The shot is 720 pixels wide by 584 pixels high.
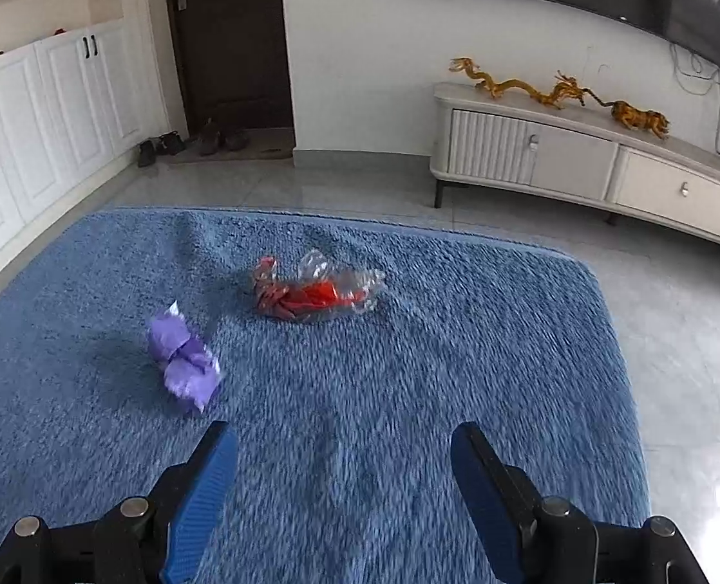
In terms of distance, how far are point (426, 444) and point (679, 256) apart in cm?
162.5

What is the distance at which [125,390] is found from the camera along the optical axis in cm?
22.2

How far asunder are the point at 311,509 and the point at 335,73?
1.557 m

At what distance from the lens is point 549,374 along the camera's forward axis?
0.228 meters

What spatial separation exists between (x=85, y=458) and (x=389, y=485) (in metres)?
0.181

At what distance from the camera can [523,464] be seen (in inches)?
7.20

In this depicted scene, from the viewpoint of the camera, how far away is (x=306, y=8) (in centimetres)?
122.9

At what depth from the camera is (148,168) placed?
1.890 meters

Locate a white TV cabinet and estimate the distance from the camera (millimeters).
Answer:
(609, 169), 1113 millimeters

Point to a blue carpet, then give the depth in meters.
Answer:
[416, 394], 0.220 meters

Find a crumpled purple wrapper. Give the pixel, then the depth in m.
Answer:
(182, 355), 0.207 m

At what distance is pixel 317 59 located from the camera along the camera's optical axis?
1.366m

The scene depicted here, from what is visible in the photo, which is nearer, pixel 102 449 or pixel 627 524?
pixel 627 524

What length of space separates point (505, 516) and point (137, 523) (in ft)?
0.254

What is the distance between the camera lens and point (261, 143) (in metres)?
1.989

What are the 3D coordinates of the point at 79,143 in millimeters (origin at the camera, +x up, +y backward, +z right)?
(805, -1552, -1415)

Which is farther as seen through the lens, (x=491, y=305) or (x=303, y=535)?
(x=491, y=305)

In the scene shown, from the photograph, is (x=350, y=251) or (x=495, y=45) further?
(x=495, y=45)

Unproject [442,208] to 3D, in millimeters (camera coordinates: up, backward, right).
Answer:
(300, -1366, 291)

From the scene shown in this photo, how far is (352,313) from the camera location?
27.1 centimetres
